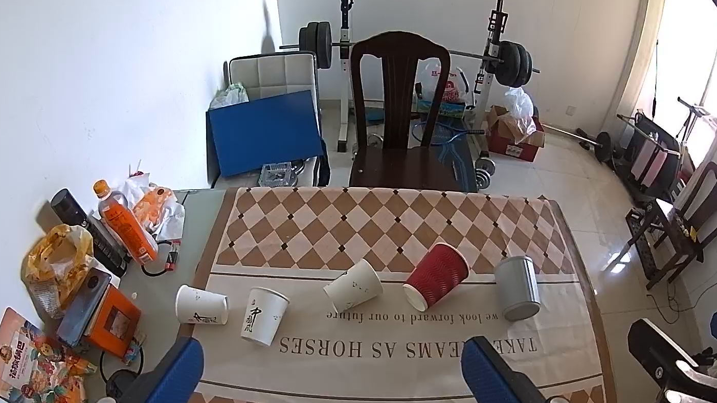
[request] If a horizontal line sweeps up the photo from its bottom edge, which would it touch first, the orange bottle at pixel 113,210 or the white paper cup at pixel 267,305?
[reply] the white paper cup
[request] Looking through the back of a transparency of this image, is the red ribbed cup at pixel 443,267 on the left or right of the white paper cup at pixel 267,305?
[reply] left
[request] Which side of the red ribbed cup at pixel 443,267 would I tap, left or right as seen in the image, to move it farther from the white paper cup at pixel 267,305?
[reply] left
[request] If you had to point to where the orange bottle at pixel 113,210 isn't, would you point right or left of centre?
[reply] right
